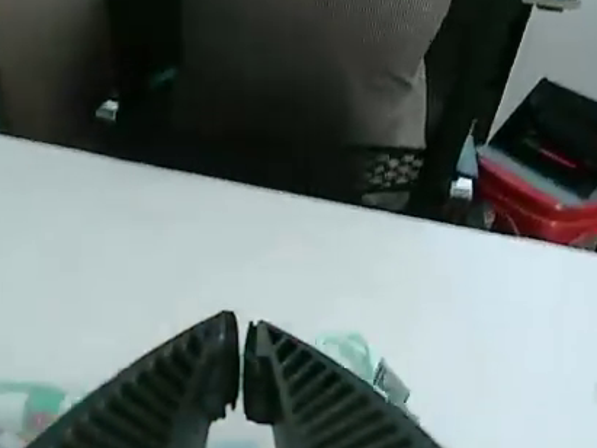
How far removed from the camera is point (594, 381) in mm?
456

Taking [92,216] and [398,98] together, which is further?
[398,98]

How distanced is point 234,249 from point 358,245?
0.10m

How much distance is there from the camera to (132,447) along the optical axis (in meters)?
0.09

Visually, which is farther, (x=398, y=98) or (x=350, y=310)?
(x=398, y=98)

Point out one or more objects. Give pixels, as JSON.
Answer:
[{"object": "dark mesh chair", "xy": [298, 41]}]

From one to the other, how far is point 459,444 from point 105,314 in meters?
0.23

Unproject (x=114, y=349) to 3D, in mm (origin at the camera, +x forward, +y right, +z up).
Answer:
(401, -114, -78)

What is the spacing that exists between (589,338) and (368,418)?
447 millimetres

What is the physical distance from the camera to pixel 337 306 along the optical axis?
47.2cm

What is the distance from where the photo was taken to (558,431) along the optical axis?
0.41 meters

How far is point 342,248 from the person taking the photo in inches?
20.81

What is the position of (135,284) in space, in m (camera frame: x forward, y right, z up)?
(0.452, -0.113, -0.042)

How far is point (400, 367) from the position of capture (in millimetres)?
435

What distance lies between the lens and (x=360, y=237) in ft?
1.79

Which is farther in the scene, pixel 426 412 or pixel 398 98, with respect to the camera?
pixel 398 98

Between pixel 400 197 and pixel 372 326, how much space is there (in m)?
0.42

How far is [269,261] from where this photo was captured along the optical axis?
0.50 metres
